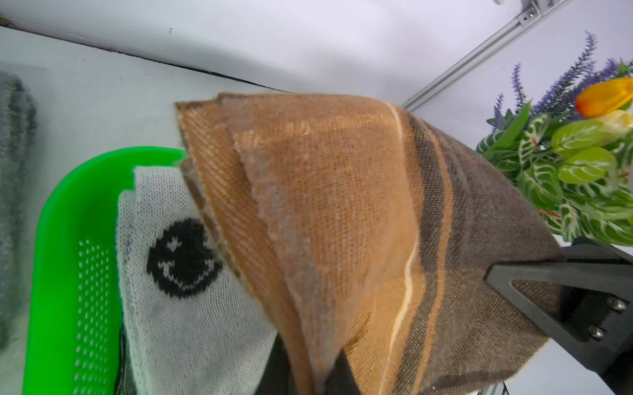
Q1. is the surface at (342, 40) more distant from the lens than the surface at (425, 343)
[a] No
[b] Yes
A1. [b]

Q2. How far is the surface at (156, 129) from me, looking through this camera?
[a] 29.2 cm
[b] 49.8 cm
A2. [a]

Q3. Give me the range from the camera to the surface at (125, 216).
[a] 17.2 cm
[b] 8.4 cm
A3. [a]

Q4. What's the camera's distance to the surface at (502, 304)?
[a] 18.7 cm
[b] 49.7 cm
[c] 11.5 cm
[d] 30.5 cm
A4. [a]

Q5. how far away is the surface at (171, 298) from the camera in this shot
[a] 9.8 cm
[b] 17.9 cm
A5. [b]

